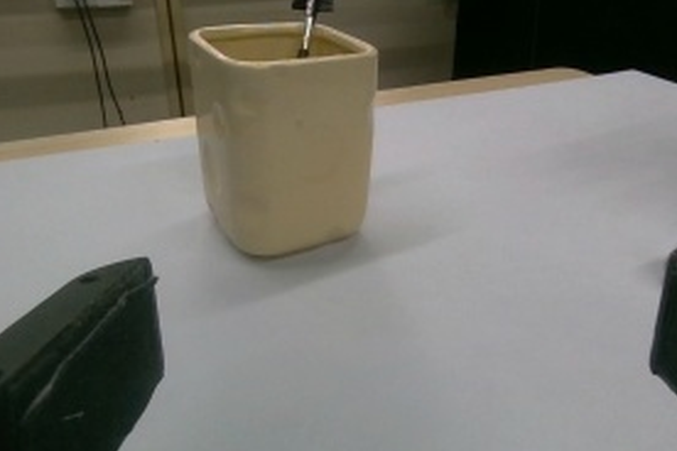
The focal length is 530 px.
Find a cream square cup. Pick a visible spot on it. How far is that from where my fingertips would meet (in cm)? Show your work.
Where the fingertips would meet: pixel (399, 278), depth ~ 11.4 cm
Cream square cup: pixel (283, 106), depth ~ 24.7 cm
Ahead = object depth - fingertip depth = 24.7 - 11.4 = 13.3 cm
Right of the fingertips ~ -4.2 cm
Down from the fingertips ~ -7.1 cm
Total distance = sqrt(ahead**2 + right**2 + down**2) = sqrt(13.3**2 + (-4.2)**2 + (-7.1)**2) = 15.7 cm
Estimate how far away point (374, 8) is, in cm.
166.9
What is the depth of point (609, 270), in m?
0.304
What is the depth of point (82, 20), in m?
1.251
